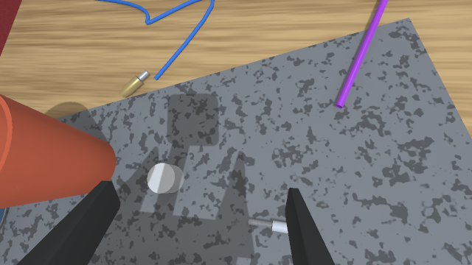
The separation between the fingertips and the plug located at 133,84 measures 6.5 inches.
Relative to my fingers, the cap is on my left.
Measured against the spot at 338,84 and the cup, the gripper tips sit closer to the cup.
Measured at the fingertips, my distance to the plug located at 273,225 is 3.7 inches.
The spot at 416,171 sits 6.3 inches from the gripper's fingertips.
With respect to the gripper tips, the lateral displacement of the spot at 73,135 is 4.2 inches to the left.
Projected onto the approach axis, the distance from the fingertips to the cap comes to 2.5 inches.
